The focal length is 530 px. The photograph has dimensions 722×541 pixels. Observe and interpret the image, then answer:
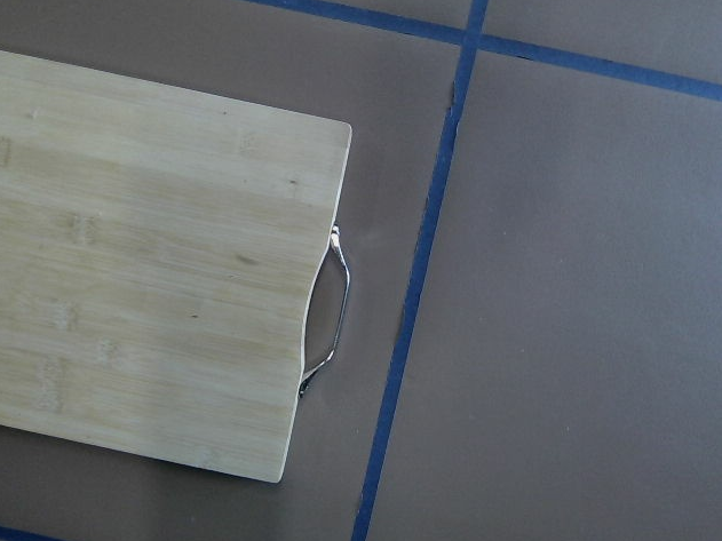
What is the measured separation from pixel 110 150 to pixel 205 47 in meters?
0.091

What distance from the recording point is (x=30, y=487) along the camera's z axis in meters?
0.359

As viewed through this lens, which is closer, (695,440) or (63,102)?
(63,102)

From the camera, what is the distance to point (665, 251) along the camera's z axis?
35.2 cm

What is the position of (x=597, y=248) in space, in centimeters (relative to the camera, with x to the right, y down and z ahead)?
(15.8, -1.5, 35.2)

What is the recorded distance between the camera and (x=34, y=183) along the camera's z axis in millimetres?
339

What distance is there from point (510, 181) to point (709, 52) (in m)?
0.154

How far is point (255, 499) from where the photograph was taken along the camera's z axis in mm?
361

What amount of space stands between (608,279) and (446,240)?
11.1cm

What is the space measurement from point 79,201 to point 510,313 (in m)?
0.292

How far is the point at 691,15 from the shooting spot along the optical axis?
1.120ft

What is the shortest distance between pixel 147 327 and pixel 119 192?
0.291 feet

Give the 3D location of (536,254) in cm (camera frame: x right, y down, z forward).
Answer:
(11.7, -1.1, 35.3)

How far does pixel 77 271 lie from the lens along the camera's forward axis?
34.0cm

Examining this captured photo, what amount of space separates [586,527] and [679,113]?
286mm

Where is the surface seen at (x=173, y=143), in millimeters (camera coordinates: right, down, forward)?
(-120, -82, 338)

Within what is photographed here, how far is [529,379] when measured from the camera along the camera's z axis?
358mm

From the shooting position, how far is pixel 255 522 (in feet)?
1.186

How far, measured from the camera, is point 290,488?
36.1 cm
